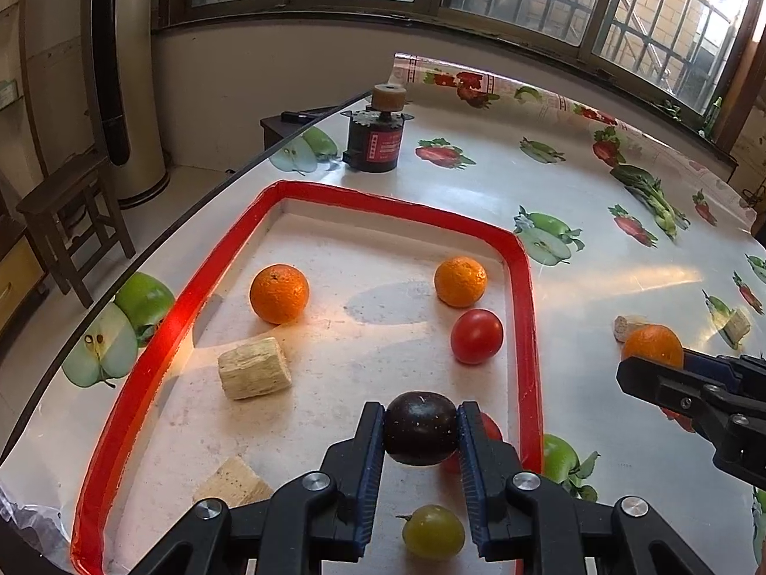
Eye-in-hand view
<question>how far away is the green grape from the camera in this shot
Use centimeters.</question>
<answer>13.4 cm</answer>
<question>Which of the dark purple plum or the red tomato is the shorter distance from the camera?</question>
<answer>The dark purple plum</answer>
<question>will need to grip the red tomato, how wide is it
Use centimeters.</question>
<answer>3.3 cm</answer>
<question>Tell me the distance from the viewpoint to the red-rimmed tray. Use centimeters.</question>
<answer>23.5 cm</answer>
